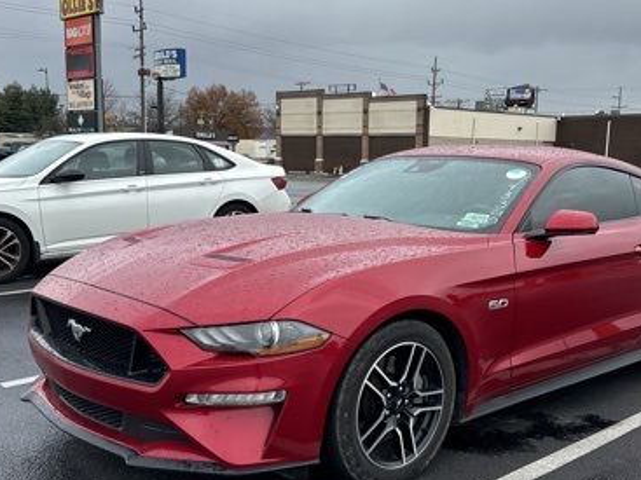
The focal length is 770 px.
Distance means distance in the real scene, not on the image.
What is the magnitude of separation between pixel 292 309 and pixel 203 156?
659 centimetres

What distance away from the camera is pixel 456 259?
3.60m

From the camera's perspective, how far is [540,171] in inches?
171

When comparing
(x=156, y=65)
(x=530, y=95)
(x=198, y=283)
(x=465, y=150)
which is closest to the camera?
(x=198, y=283)

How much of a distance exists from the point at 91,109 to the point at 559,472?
2673cm

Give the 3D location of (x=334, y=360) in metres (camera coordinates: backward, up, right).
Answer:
(-3.07, -0.48, 0.06)

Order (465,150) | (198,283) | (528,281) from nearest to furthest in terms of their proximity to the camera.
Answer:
(198,283) → (528,281) → (465,150)

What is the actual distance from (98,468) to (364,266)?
1586mm

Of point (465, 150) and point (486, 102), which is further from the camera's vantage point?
point (486, 102)

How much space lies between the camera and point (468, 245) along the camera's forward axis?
3.72 metres

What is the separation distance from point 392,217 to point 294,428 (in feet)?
5.21

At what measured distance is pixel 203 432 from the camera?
2.94 metres

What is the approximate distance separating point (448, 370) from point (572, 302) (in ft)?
3.34

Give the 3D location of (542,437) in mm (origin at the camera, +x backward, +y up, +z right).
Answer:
(-4060, -1065, 1197)

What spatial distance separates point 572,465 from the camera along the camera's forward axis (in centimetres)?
371

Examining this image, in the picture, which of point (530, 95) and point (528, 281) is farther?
point (530, 95)

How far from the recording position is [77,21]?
28.0 metres

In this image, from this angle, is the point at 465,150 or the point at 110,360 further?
the point at 465,150

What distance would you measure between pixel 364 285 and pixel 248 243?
0.74m

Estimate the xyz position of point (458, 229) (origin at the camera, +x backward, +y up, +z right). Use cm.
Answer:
(-396, 5, 72)

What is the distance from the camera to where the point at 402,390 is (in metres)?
3.40

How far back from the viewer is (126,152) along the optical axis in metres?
8.78

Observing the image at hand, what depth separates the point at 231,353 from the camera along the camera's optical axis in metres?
2.97
